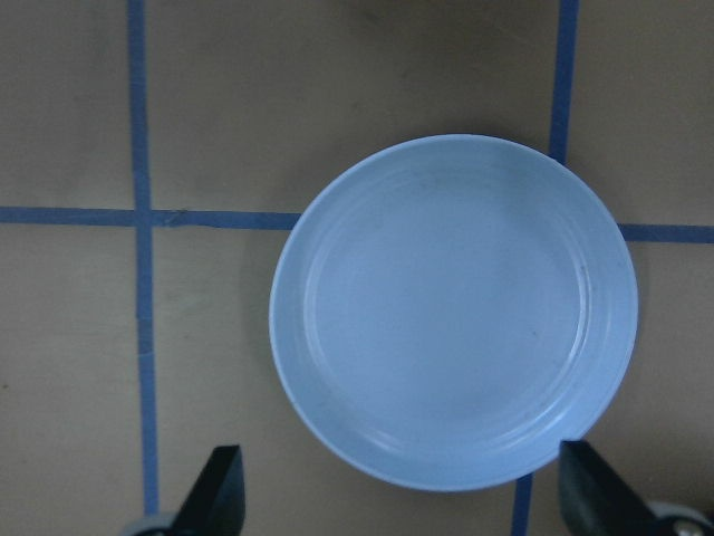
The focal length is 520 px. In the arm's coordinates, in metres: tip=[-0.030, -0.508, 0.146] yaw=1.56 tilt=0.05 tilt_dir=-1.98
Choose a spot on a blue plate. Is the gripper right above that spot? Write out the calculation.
Blue plate: pixel (454, 295)
Spot straight below the gripper: (390, 341)
Gap right in the picture: about 0.038 m
Gap up in the picture: about 0.027 m
Picture right, in the arm's axes = (cos(yaw), sin(yaw)) = (cos(1.56), sin(1.56)) = (0.011, 1.000)
Picture up, in the arm's axes = (-sin(yaw), cos(yaw)) = (-1.000, 0.011)
Move = gap right * picture right + gap up * picture up = 0.038 * (0.011, 1.000) + 0.027 * (-1.000, 0.011) = (-0.027, 0.038) m
Target = tip + move = (-0.030, -0.508) + (-0.027, 0.038) = (-0.057, -0.470) m
Distance to move = sqrt((-0.027)^2 + 0.038^2) = 0.047 m
Lined up (within 0.02 m)? 0.047 >= 0.02, so no
